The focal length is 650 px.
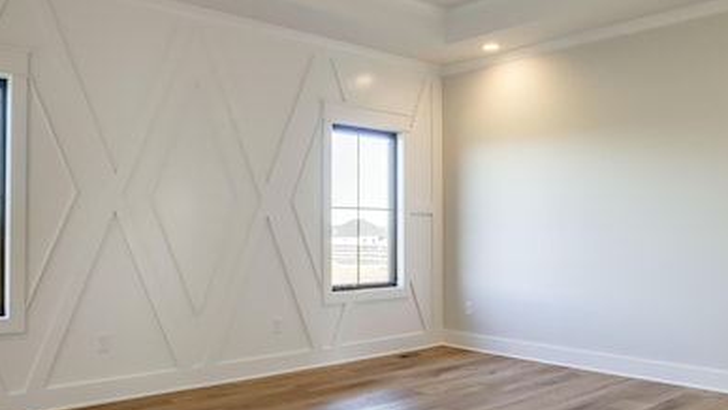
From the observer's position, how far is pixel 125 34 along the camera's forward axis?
14.6 feet

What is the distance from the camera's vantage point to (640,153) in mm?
5137

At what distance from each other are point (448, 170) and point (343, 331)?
2014 mm

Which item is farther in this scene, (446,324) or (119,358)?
(446,324)

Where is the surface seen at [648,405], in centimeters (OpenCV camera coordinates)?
(186, 132, 426)

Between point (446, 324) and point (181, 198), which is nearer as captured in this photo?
point (181, 198)

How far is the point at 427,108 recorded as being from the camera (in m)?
6.52

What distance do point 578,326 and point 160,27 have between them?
4.06 m

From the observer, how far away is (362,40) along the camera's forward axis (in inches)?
222

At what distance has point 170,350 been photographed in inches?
181

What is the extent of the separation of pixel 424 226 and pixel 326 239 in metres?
1.27

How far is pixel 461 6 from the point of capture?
563 cm

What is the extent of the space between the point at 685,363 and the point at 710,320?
1.24 feet

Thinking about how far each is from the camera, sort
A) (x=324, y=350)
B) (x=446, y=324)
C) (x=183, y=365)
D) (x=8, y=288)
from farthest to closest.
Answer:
(x=446, y=324) > (x=324, y=350) > (x=183, y=365) > (x=8, y=288)

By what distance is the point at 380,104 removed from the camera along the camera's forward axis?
239 inches

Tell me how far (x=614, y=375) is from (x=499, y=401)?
1.33 meters

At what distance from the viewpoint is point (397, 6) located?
213 inches

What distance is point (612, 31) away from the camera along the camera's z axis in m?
5.27

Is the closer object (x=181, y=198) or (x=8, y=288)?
(x=8, y=288)

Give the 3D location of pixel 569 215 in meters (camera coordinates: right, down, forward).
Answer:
(1.76, 0.09, 5.58)

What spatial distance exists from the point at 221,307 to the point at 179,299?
34 centimetres

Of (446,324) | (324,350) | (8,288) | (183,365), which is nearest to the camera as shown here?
(8,288)

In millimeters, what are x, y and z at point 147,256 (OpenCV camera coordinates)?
(-1515, 364, 4518)
